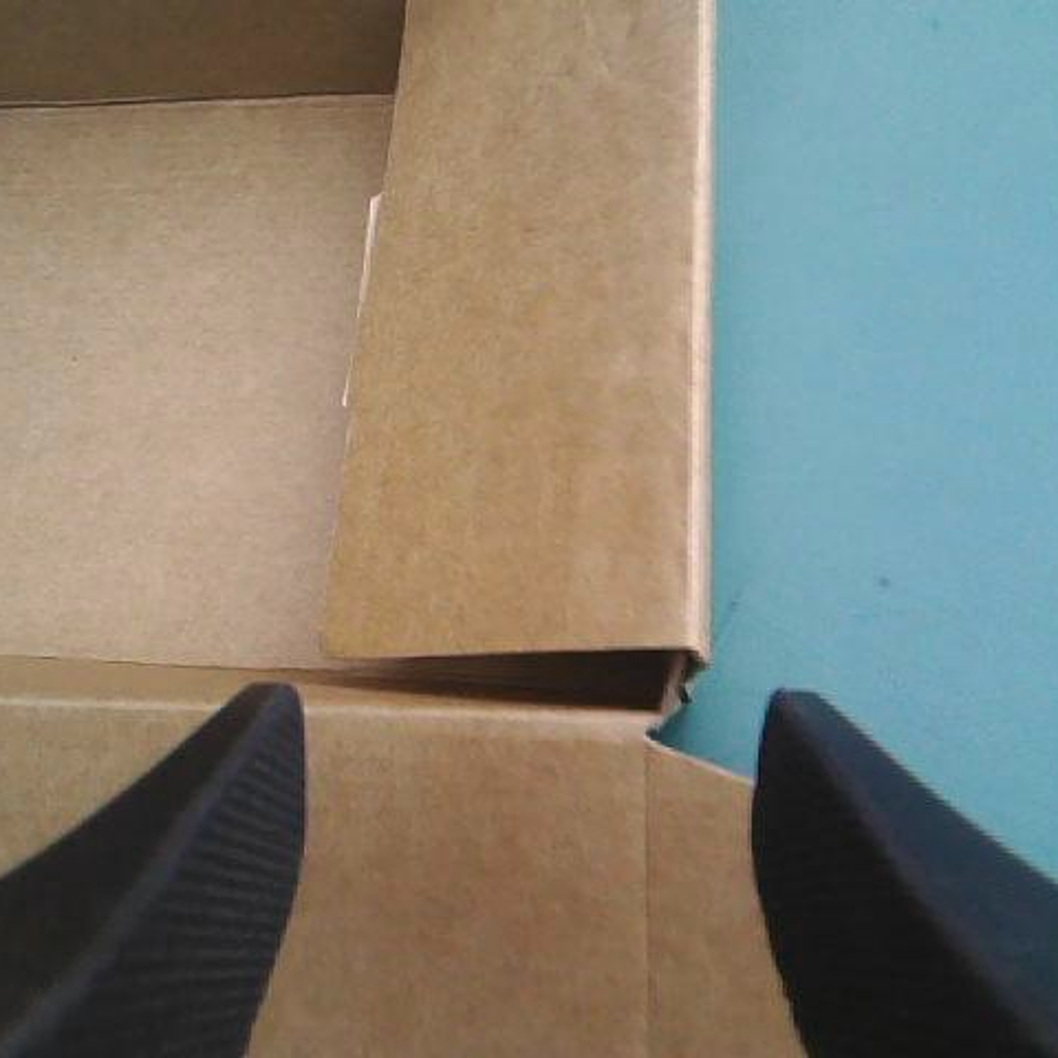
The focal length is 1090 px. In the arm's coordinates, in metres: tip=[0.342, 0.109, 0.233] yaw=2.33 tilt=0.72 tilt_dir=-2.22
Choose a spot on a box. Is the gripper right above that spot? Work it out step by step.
Box: pixel (106, 505)
Spot straight below the gripper: (608, 822)
Gap right in the image ≈ -0.142 m
Gap up in the image ≈ 0.085 m
Image right, in the arm's axes = (cos(yaw), sin(yaw)) = (cos(2.33), sin(2.33)) = (-0.688, 0.725)
Image up, in the arm's axes = (-sin(yaw), cos(yaw)) = (-0.725, -0.688)
Move = gap right × image right + gap up × image up = -0.142 × (-0.688, 0.725) + 0.085 × (-0.725, -0.688) = (0.036, -0.161) m
Goal = tip + move = (0.342, 0.109) + (0.036, -0.161) = (0.378, -0.052) m
Distance to move = √(0.036² + (-0.161)²) = 0.165 m
Lined up (within 0.02 m)? 0.165 ≥ 0.02, so no
